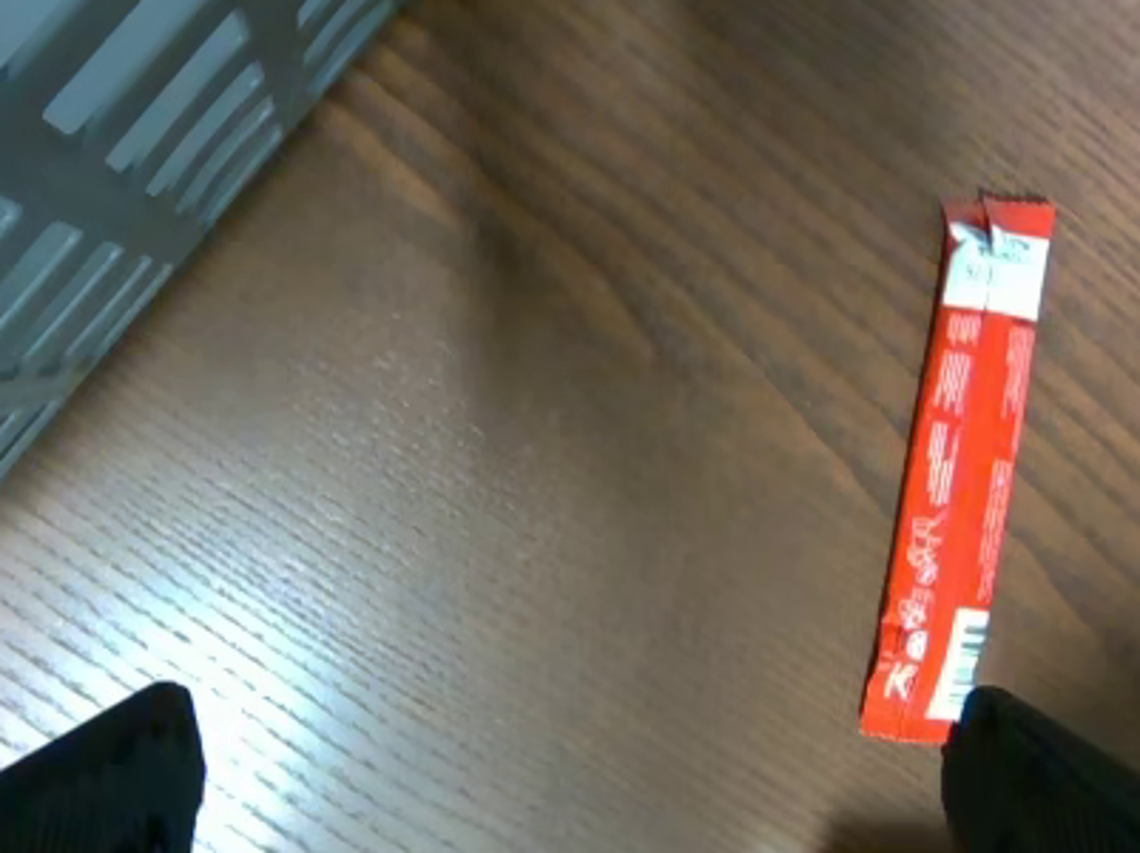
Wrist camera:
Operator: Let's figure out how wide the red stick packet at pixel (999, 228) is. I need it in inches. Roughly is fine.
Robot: around 1 inch
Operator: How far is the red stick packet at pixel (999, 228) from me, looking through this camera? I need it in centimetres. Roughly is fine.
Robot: around 26 centimetres
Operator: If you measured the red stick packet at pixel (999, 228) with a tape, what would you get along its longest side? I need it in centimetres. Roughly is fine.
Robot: around 16 centimetres
